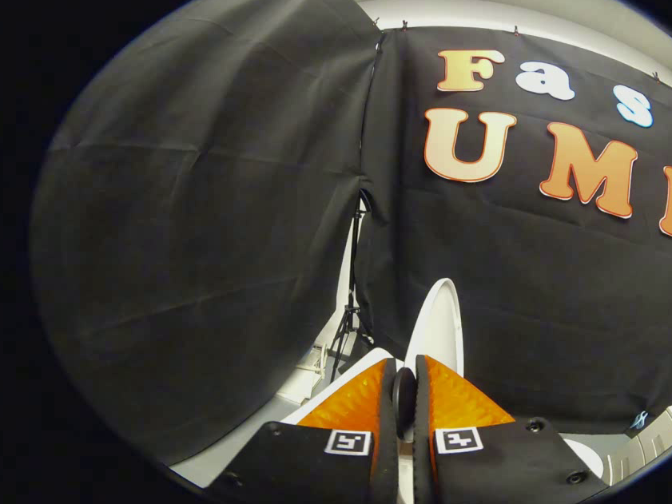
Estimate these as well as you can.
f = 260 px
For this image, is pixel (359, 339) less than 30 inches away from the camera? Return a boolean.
false

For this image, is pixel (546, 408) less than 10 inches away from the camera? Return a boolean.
false

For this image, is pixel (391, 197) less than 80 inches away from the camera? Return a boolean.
true

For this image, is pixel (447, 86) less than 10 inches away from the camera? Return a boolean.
false

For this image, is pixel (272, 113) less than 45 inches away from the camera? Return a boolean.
true

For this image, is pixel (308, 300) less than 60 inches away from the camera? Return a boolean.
true

